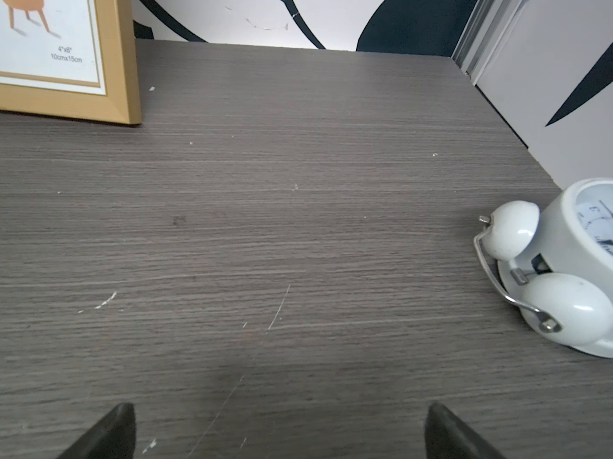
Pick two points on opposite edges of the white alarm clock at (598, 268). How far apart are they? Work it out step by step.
True size: about 9.4 cm
Edge pixels: (598, 178), (598, 355)
Apparent size = 355 - 178 = 177 px
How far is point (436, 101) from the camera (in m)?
0.320
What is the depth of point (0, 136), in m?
0.225
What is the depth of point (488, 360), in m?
0.154
